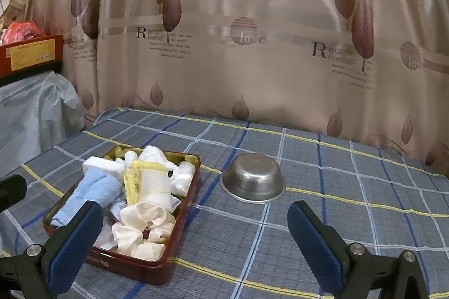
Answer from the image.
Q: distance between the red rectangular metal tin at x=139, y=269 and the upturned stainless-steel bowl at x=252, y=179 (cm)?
Straight line: 23.3 cm.
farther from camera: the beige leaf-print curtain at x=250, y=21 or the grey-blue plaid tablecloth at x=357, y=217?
the beige leaf-print curtain
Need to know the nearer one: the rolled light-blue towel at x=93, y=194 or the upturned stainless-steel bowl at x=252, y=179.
That would be the rolled light-blue towel.
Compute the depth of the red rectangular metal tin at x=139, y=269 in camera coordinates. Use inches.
Around 7.9 in.
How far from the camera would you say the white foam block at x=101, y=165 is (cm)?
It's roughly 31.5 cm from the lens.
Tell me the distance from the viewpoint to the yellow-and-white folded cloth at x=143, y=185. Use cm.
That's 28.2 cm.
